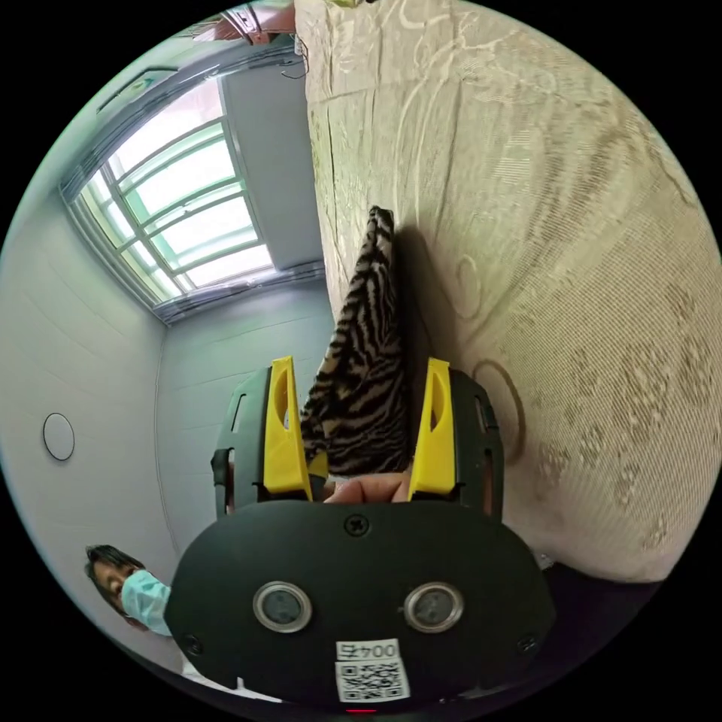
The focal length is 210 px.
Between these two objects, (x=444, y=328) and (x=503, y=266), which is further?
(x=444, y=328)

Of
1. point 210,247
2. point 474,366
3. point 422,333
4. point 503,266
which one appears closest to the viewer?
point 503,266

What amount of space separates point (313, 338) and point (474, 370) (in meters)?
2.893

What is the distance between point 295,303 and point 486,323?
10.870 feet

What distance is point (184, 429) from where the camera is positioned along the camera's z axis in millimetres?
2234

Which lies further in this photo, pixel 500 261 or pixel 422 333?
pixel 422 333

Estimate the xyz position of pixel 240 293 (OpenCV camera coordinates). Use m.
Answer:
(-1.950, -1.127, 2.871)

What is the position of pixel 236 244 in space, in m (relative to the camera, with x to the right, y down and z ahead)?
(-1.802, -1.702, 2.365)

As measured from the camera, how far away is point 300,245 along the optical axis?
2545 millimetres

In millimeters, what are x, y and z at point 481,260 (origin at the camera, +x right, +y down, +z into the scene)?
(80, -71, 119)

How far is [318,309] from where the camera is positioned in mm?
3079

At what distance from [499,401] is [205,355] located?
3580 millimetres

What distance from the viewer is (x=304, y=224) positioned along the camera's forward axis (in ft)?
7.298

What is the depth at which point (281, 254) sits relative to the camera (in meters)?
2.619

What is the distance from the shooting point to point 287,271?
290.7cm

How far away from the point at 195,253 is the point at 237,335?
4.688 feet

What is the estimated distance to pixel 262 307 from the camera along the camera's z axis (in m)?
3.034

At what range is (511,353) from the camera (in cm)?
11.1

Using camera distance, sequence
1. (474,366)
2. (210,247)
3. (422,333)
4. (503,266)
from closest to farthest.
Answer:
(503,266) < (474,366) < (422,333) < (210,247)

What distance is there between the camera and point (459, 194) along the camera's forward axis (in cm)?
11.4

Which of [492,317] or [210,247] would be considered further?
[210,247]

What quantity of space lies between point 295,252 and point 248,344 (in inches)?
58.41

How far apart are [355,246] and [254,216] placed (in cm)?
239.3
